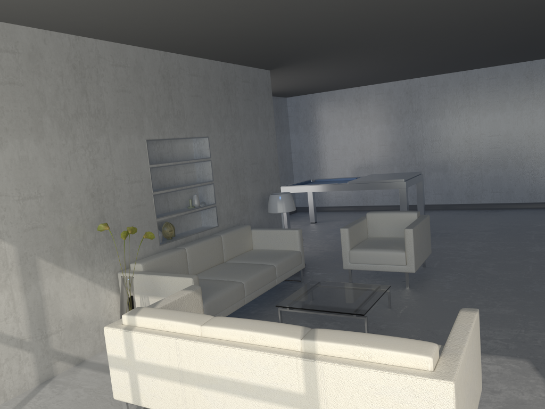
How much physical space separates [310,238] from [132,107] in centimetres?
403

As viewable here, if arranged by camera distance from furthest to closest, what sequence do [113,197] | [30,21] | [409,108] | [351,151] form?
[351,151] > [409,108] > [113,197] > [30,21]

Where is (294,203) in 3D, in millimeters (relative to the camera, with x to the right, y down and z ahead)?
(261, -10, 5705)

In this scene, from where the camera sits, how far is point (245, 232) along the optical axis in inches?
206

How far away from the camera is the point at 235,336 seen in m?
2.29

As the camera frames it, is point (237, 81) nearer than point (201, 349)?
No

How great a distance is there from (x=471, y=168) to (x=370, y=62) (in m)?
3.39

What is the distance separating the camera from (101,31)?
3608 millimetres

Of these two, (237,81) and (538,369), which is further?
(237,81)

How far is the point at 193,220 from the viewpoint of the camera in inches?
204

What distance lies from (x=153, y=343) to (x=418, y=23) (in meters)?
3.63

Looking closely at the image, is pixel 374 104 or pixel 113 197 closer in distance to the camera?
pixel 113 197

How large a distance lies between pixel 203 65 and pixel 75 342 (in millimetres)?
3015

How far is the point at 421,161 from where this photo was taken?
8.98 m

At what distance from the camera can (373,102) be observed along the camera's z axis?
9252 mm

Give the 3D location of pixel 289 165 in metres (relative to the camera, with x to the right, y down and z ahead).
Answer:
(0.37, -0.85, 10.22)

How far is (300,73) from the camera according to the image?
677 centimetres

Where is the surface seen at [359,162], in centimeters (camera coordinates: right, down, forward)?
(177, -85, 958)

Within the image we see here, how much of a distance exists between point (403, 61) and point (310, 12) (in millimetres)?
3369

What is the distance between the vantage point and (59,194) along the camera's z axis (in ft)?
11.5

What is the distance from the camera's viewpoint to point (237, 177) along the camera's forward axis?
5554mm

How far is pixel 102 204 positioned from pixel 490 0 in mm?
3534

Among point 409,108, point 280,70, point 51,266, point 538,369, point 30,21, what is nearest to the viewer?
point 538,369
